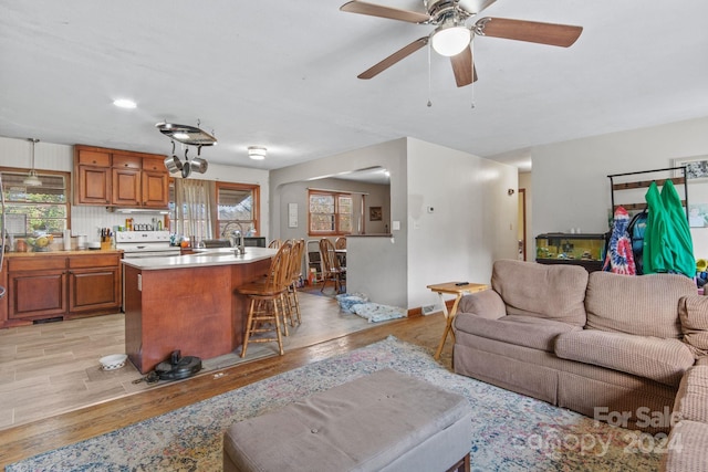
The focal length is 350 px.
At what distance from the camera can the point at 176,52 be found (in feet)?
7.95

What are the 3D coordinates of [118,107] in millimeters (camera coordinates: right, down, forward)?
(-2318, -1265, 3461)

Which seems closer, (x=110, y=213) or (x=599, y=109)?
(x=599, y=109)

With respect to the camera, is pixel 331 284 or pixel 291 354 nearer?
pixel 291 354

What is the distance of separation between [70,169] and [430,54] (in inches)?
207

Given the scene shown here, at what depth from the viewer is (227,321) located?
329cm

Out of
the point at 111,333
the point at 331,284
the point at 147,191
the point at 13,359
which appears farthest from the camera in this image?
the point at 331,284

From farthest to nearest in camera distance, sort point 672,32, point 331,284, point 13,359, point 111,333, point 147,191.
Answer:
point 331,284, point 147,191, point 111,333, point 13,359, point 672,32

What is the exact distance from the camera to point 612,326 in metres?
2.54

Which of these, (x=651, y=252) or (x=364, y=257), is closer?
(x=651, y=252)

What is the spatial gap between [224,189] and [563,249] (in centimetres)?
572

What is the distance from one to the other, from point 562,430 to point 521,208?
6.64 meters

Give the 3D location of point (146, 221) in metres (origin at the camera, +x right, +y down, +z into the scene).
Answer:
(-3.38, -0.23, 5.72)

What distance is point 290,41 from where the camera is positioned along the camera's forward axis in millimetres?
2291

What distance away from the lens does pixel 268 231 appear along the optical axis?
718cm

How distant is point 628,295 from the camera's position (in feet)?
8.29

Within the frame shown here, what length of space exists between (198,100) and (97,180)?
2803 mm

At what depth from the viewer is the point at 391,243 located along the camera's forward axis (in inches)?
195

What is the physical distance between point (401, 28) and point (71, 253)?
4849mm

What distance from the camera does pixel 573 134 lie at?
4516mm

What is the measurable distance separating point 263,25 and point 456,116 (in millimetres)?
2390

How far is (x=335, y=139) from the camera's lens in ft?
15.9

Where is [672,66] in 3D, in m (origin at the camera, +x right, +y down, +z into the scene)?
(2.45, -1.30, 2.70)
